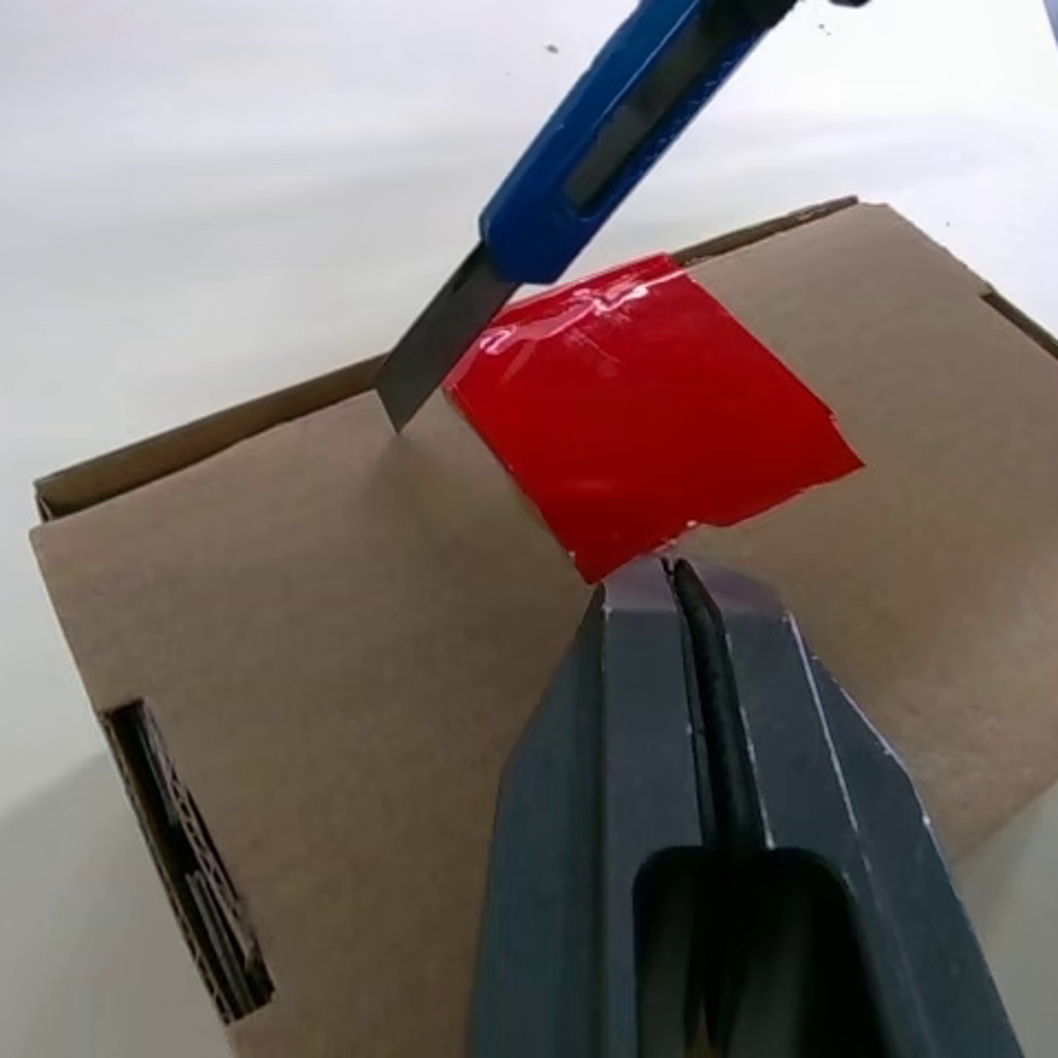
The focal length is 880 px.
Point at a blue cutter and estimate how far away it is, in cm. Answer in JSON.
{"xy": [677, 49], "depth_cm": 9.8}
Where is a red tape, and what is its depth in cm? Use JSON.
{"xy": [627, 402], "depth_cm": 13.7}
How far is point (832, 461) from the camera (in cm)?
13.1
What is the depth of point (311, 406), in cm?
13.5
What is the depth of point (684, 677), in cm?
7.1
